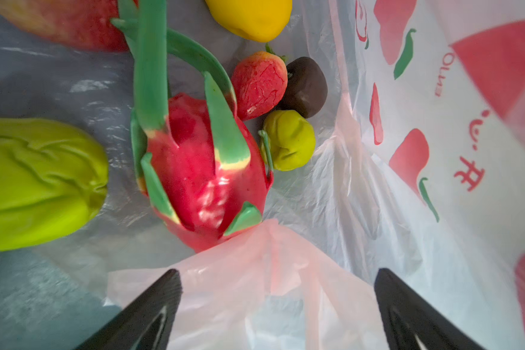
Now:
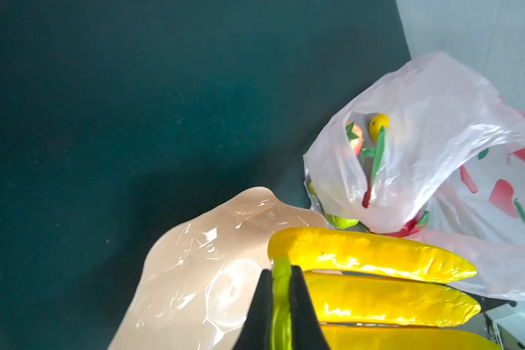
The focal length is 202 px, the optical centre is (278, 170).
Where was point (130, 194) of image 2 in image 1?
out of view
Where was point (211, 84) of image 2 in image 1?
out of view
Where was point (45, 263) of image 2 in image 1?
out of view
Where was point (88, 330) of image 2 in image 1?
out of view
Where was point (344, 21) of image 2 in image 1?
out of view
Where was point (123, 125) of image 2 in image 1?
out of view
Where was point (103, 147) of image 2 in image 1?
out of view
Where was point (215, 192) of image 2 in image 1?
out of view
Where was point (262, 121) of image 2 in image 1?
out of view
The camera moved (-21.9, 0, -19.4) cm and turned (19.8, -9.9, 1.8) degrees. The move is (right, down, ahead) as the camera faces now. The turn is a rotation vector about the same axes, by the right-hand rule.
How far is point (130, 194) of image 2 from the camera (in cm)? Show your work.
In image 1: out of view, so can't triangulate
Depth by eye ≈ 20.5 cm
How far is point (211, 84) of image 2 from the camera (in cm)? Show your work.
In image 1: out of view, so can't triangulate
Depth by eye ≈ 25.4 cm
